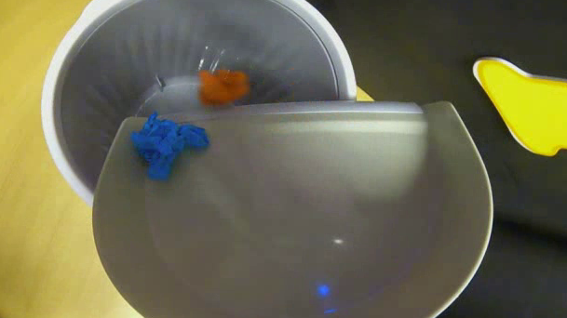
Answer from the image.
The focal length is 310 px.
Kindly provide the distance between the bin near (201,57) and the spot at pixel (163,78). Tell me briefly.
Just about 1.9 inches.
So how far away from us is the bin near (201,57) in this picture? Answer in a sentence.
It's 11.4 inches away.
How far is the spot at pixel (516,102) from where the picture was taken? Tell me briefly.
About 9.2 inches from the camera.
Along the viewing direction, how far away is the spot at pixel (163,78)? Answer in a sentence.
It's about 11.6 inches away.
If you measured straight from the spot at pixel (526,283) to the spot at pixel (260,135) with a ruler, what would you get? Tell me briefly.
Straight line: 22.2 inches.
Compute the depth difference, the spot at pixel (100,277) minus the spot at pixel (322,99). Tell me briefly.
Looks like 3.7 inches.
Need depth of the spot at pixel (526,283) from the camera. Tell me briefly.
Roughly 14.5 inches from the viewpoint.
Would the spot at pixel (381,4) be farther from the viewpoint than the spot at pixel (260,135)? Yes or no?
Yes.
